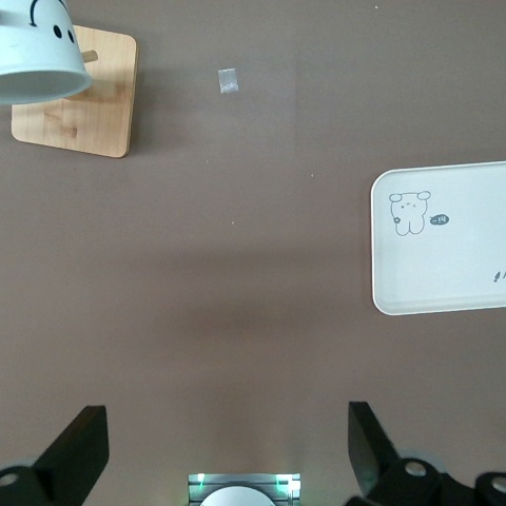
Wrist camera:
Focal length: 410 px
[request] Figure out the distance from the fingertips to the cup located at (19,47). I need it in centimeters.
[reply] The distance separating the cup located at (19,47) from the fingertips is 28.6cm.
